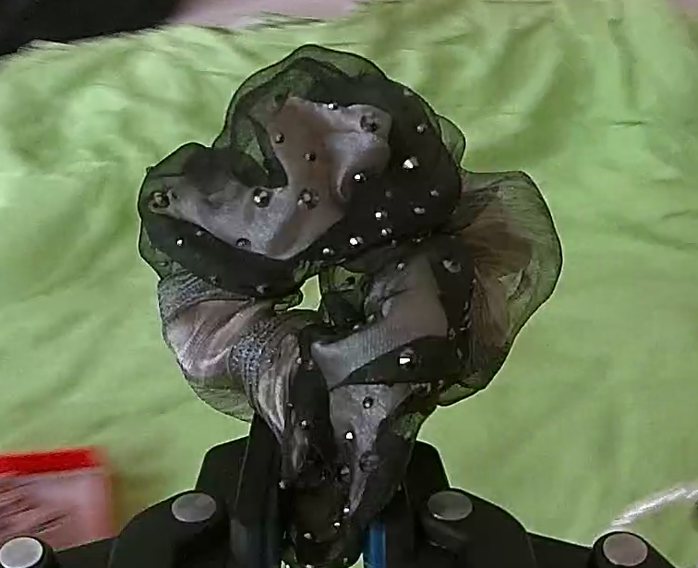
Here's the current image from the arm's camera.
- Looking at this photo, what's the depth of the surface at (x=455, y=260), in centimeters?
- It's about 9.3 cm away.
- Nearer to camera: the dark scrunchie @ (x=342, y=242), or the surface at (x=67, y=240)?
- The nearer one is the dark scrunchie @ (x=342, y=242).
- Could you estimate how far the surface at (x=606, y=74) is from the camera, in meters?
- 0.567 m or so.
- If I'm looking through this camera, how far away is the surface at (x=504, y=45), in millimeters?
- Looks like 573 mm.
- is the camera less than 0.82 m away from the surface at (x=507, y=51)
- Yes
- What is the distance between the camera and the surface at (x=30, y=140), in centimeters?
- Roughly 55.3 cm.
